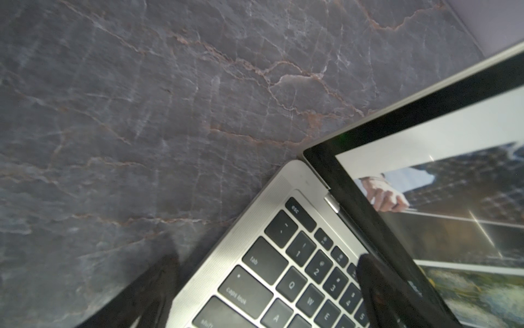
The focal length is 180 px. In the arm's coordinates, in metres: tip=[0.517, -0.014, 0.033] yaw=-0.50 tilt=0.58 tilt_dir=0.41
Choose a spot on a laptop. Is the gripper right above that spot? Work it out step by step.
Laptop: pixel (426, 162)
Going straight down, the gripper lands at: (258, 257)
Error right in the picture ≈ 0.051 m
Error up in the picture ≈ 0.051 m
Picture right, in the arm's axes = (cos(yaw), sin(yaw)) = (cos(-0.50), sin(-0.50)) = (0.878, -0.479)
Picture up, in the arm's axes = (-sin(yaw), cos(yaw)) = (0.479, 0.878)
Move = error right · picture right + error up · picture up = 0.051 · (0.878, -0.479) + 0.051 · (0.479, 0.878) = (0.069, 0.020) m
Goal = tip + move = (0.517, -0.014) + (0.069, 0.020) = (0.586, 0.006) m
Length of the move = √(0.069² + 0.020²) = 0.072 m
Lined up (within 0.02 m)? 0.072 ≥ 0.02, so no
